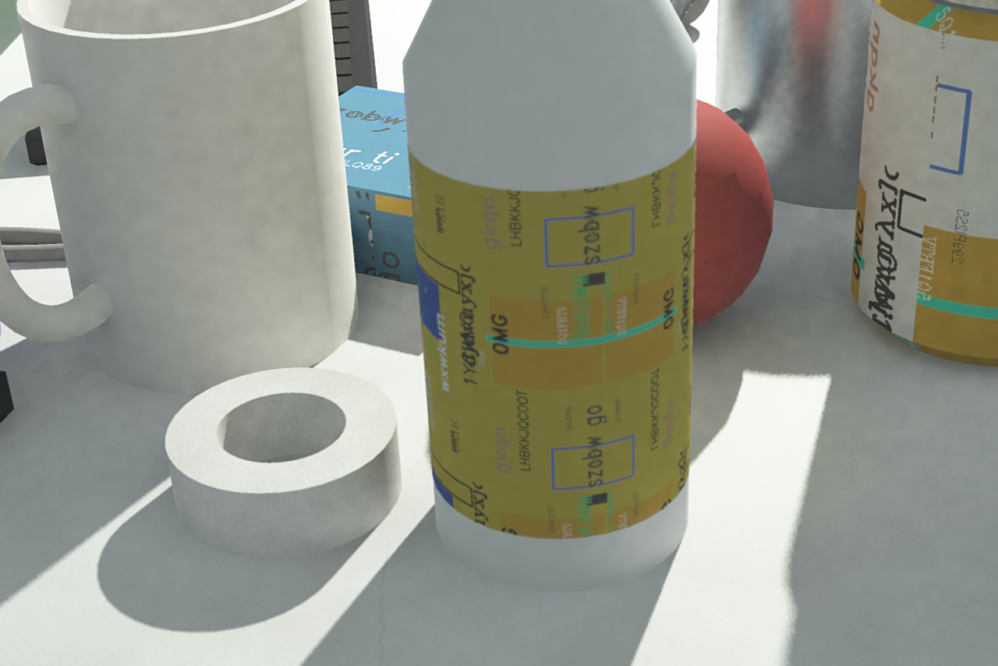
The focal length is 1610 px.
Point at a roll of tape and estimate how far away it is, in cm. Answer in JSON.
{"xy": [286, 492], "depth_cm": 37.1}
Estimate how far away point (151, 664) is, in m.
0.350
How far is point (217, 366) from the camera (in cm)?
44.4
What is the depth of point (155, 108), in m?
0.406
